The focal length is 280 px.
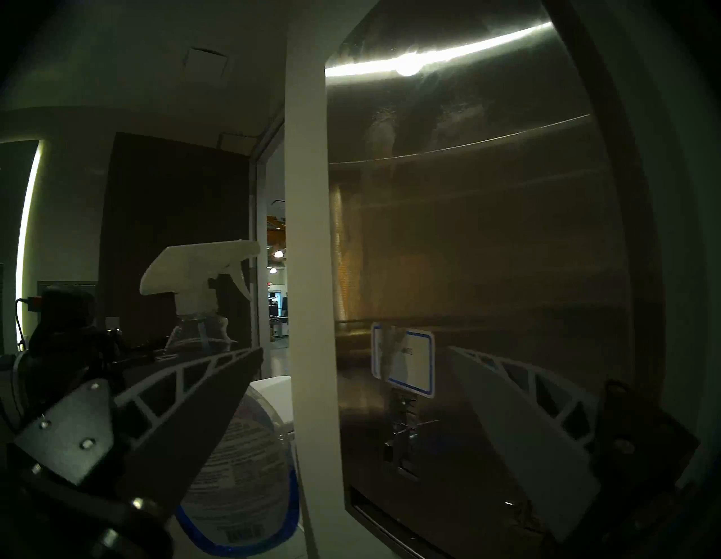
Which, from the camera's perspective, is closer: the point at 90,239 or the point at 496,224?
the point at 496,224

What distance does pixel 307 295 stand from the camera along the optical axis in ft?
1.79

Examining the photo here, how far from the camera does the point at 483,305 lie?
0.19 meters

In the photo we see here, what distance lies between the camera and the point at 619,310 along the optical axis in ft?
0.41

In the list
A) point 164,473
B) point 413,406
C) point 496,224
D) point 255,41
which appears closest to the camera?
point 164,473

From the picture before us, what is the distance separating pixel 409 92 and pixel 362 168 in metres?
0.10

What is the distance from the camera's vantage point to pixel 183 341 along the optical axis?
204mm

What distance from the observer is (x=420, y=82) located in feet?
0.79

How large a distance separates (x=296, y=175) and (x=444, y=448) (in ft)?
1.88

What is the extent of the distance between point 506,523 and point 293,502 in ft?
0.58

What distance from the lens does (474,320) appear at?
0.655 ft

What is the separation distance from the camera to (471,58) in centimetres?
19.4

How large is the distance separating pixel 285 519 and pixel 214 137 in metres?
2.20

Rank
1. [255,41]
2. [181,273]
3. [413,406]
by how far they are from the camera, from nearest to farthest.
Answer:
[181,273] → [413,406] → [255,41]

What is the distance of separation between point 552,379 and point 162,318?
1887 mm

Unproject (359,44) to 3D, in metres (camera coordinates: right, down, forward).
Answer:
(0.005, -0.305, 0.319)

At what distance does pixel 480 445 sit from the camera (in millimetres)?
191

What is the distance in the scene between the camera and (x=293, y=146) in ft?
2.03

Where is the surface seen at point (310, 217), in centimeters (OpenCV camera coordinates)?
(-9.0, -11.9, 53.9)

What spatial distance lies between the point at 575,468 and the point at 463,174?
20.5cm

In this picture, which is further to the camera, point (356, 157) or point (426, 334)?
point (356, 157)

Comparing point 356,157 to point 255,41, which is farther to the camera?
point 255,41

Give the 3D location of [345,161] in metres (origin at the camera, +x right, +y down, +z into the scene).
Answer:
(-0.013, -0.148, 0.345)
